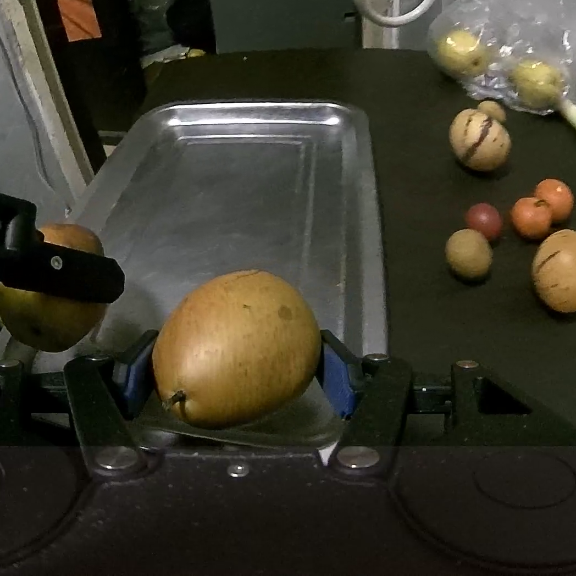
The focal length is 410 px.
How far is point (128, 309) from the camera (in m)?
0.232
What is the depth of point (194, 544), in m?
0.038
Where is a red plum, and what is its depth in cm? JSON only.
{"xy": [484, 219], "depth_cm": 22.3}
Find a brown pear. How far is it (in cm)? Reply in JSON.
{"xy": [237, 348], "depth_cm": 10.8}
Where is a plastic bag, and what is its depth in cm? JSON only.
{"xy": [503, 43], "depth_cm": 33.0}
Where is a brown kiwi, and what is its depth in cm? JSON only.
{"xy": [469, 253], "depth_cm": 20.3}
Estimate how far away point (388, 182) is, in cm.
28.6
